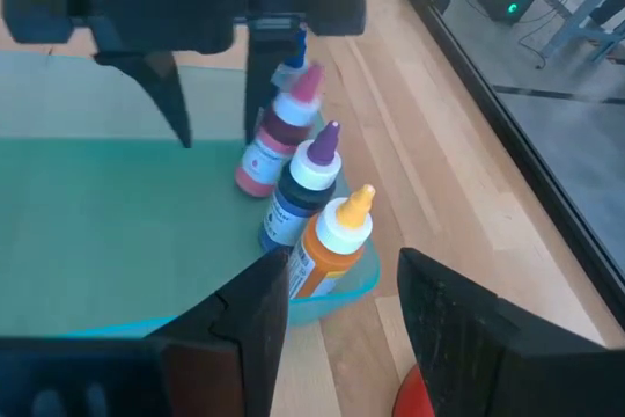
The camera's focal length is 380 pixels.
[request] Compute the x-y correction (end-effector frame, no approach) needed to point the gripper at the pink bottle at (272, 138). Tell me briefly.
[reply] That's 3.4 cm left and 1.0 cm up.
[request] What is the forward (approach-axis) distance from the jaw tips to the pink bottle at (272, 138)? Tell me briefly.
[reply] Still 15.7 cm.
